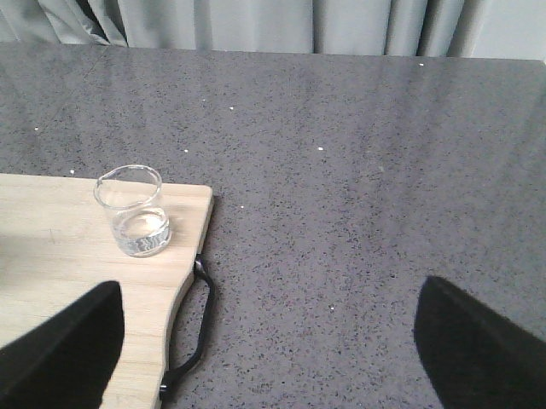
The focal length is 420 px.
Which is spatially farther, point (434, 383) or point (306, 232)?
point (306, 232)

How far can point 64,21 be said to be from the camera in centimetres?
64.6

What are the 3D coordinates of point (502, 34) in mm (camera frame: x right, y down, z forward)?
(334, -238, 624)

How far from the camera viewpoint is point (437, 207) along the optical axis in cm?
40.9

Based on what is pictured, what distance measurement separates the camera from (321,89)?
0.57m

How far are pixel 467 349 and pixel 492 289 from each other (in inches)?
11.45

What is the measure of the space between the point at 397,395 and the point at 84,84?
53.5 centimetres

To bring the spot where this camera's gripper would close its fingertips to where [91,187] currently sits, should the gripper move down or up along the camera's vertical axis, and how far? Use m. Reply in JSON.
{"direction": "up", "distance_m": 0.039}

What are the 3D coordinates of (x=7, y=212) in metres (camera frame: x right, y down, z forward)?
(-0.238, 0.015, 0.373)

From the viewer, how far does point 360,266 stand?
1.168 feet

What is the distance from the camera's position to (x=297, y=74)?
604 millimetres

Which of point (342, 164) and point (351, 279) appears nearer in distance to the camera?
point (351, 279)

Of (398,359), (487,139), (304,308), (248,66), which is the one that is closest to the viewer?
(398,359)

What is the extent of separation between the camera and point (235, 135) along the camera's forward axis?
0.49 metres

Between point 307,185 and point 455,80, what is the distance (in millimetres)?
313

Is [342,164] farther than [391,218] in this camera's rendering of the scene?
Yes

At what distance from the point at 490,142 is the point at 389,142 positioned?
11.6cm

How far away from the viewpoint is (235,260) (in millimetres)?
359

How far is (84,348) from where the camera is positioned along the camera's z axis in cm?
8.6

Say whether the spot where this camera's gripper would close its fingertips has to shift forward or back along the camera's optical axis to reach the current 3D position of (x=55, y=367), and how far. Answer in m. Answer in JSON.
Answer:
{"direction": "back", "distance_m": 0.041}

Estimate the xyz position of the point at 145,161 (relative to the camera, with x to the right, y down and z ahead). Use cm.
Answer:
(-14.3, -3.7, 45.8)

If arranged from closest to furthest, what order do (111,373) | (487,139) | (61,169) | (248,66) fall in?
(111,373) < (61,169) < (487,139) < (248,66)

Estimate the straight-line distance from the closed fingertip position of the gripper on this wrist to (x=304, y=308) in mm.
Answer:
217

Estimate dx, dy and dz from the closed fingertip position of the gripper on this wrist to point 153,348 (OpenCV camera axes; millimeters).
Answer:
(-83, 71, 165)

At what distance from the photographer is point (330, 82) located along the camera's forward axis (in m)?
0.59

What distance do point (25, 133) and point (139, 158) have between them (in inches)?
5.88

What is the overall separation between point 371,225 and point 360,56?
0.35m
